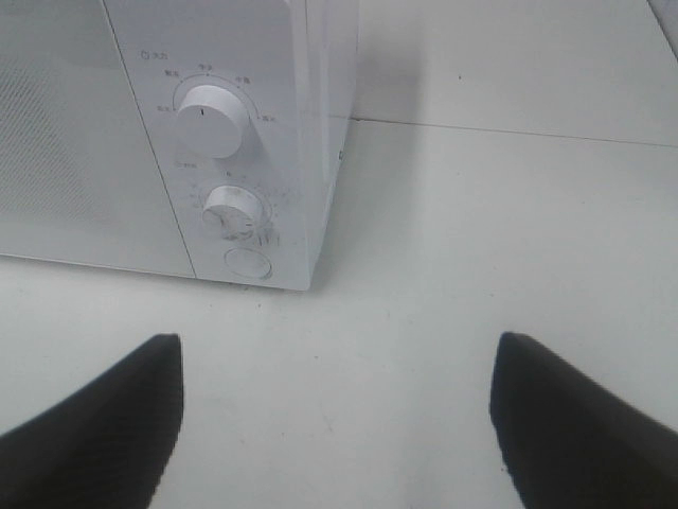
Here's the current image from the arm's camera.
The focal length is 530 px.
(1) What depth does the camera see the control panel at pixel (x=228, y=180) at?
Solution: Approximately 338mm
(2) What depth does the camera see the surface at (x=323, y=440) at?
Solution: Approximately 362mm
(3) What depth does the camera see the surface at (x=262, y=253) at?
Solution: Approximately 393mm
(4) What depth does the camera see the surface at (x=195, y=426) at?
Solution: Approximately 369mm
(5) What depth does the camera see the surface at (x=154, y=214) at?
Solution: Approximately 375mm
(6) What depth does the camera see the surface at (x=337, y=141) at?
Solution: Approximately 494mm
